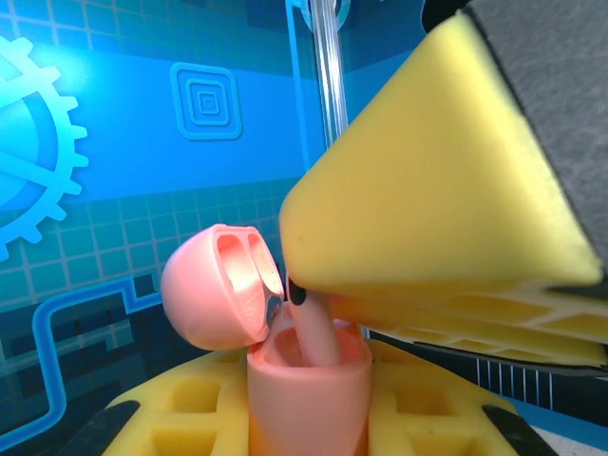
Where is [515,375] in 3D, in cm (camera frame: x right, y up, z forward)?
(35.2, -24.7, 60.9)

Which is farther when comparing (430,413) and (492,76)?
(430,413)

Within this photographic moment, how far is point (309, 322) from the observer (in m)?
0.061

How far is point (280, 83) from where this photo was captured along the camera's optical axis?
0.687m

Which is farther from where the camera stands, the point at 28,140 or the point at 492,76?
the point at 28,140

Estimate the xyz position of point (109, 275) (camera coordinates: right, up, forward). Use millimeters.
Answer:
(-256, -64, 485)

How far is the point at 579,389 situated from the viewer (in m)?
0.546

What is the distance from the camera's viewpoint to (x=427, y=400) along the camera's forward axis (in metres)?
0.066

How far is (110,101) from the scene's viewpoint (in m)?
0.486

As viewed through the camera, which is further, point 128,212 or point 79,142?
point 128,212

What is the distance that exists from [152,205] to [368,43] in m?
0.492

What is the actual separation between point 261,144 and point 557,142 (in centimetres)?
64.6

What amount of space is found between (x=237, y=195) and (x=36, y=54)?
1.043 ft

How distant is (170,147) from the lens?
21.38 inches

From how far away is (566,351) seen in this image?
0.221 feet

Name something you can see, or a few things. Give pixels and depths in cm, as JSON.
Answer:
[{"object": "pink charging case", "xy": [308, 394], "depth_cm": 5.8}]

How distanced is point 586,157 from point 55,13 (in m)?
0.581

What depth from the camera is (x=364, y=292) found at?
0.049m
